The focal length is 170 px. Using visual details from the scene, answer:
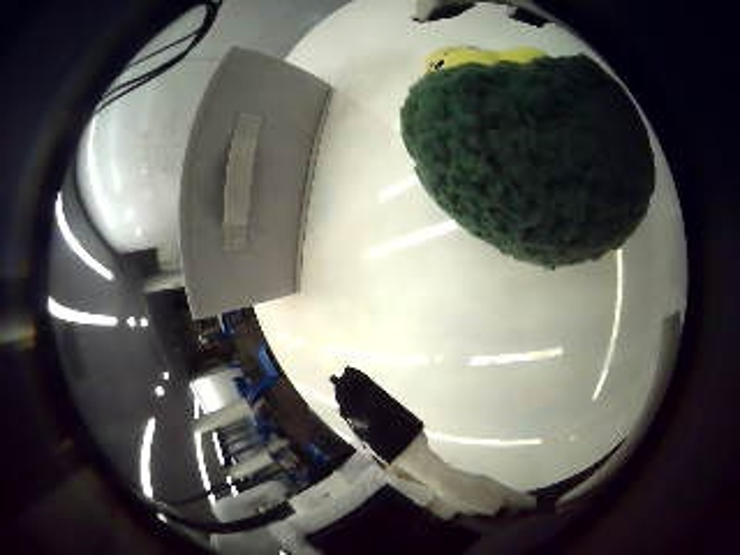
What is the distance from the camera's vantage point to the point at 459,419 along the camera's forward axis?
0.412ft

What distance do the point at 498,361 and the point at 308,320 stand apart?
25.4 cm

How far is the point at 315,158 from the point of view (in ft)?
0.661

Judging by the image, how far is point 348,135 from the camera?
0.543 feet

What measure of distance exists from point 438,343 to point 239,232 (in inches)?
9.30

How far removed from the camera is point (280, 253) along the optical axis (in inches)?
8.76

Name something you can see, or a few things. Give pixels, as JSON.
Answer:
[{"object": "yellow toy", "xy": [482, 56]}, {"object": "green plush toy", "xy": [533, 158]}]

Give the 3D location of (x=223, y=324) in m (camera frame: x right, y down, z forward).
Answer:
(-1.773, 0.645, 1.656)

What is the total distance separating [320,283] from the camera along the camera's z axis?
0.229 meters

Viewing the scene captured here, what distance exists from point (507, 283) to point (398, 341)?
109 millimetres

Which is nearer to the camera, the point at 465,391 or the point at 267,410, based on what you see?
the point at 465,391

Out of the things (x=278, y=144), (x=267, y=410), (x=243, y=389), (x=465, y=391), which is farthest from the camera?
(x=267, y=410)

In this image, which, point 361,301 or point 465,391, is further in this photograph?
point 361,301

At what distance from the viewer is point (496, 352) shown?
0.347ft

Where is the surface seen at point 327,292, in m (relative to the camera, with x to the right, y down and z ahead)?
(-0.054, 0.027, 0.223)

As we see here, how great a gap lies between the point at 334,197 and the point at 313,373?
303 millimetres

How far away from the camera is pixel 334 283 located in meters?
0.211

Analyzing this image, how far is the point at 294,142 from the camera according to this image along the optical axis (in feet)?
0.561
